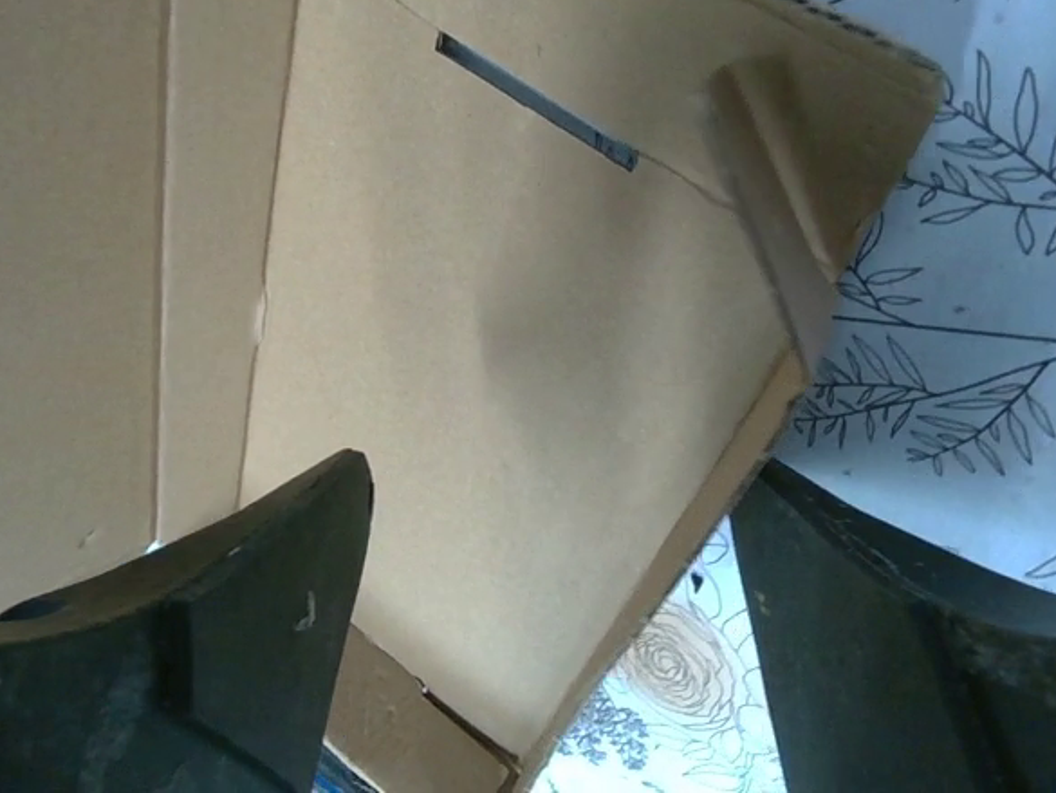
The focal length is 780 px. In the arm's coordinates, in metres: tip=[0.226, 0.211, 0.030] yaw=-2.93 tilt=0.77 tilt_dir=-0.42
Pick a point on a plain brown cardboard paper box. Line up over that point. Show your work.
Plain brown cardboard paper box: pixel (197, 246)
Where the gripper would land: (602, 426)
Offset right in the picture ≈ -0.097 m
Offset up in the picture ≈ 0.028 m
Picture right, in the arm's axes = (cos(yaw), sin(yaw)) = (cos(-2.93), sin(-2.93)) = (-0.978, -0.210)
Picture up, in the arm's axes = (-sin(yaw), cos(yaw)) = (0.210, -0.978)
Move = offset right × picture right + offset up × picture up = -0.097 × (-0.978, -0.210) + 0.028 × (0.210, -0.978) = (0.101, -0.007) m
New position = tip + move = (0.226, 0.211) + (0.101, -0.007) = (0.327, 0.204) m
Distance to move = √(0.101² + (-0.007)²) = 0.101 m
Lined up to begin with (within 0.02 m)? 0.101 ≥ 0.02, so no
